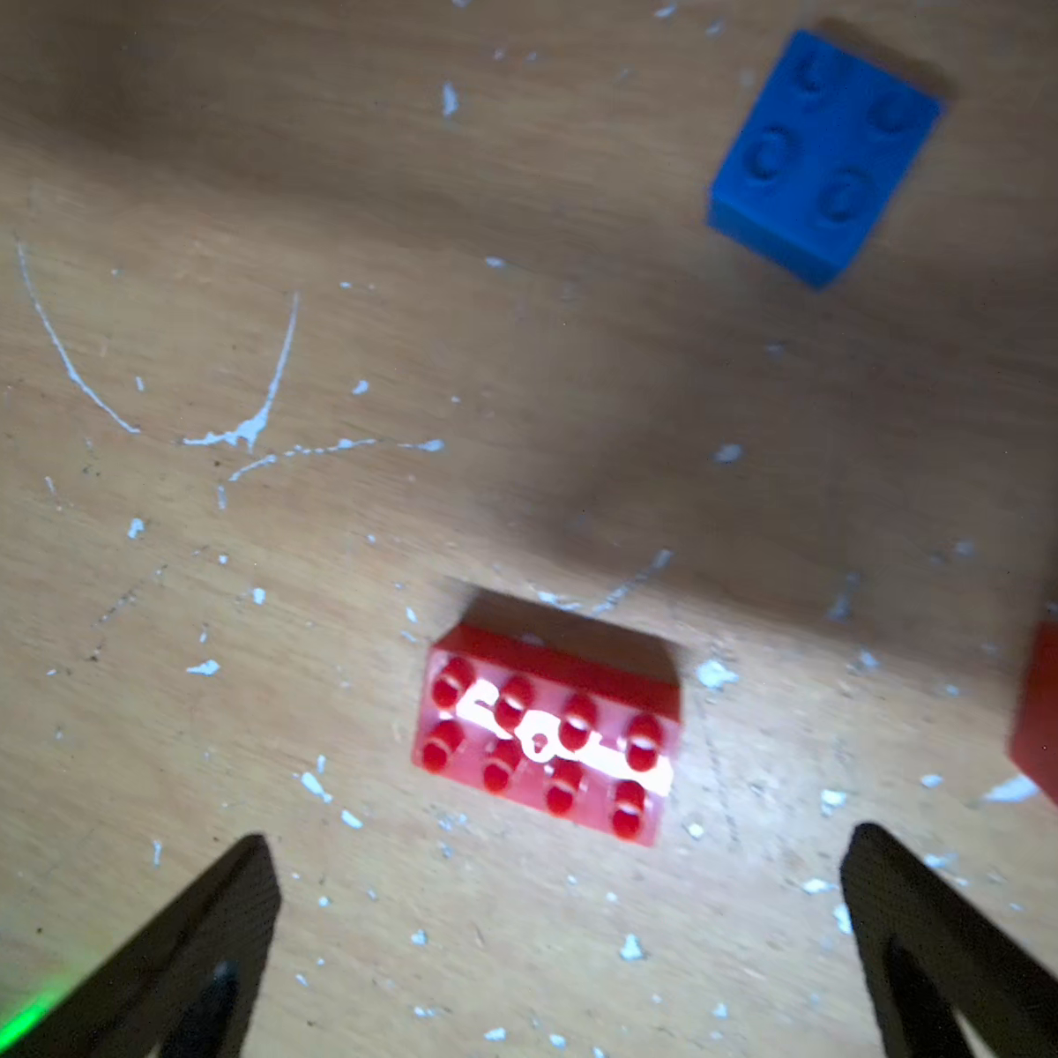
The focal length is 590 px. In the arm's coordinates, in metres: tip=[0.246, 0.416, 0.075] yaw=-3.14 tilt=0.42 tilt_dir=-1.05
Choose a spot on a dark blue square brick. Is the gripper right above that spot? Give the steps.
Dark blue square brick: at (838, 126)
Where the gripper would land: (590, 738)
Offset right in the image ≈ 0.047 m
Offset up in the image ≈ 0.120 m
Image right, in the arm's axes = (cos(yaw), sin(yaw)) = (cos(-3.14), sin(-3.14)) = (-1.000, -0.002)
Image up, in the arm's axes = (-sin(yaw), cos(yaw)) = (0.002, -1.000)
Move = offset right × image right + offset up × image up = 0.047 × (-1.000, -0.002) + 0.120 × (0.002, -1.000) = (-0.047, -0.120) m
Target = tip + move = (0.246, 0.416) + (-0.047, -0.120) = (0.199, 0.296) m
Length of the move = √((-0.047)² + (-0.120)²) = 0.129 m
Lined up (within 0.02 m)? 0.129 ≥ 0.02, so no
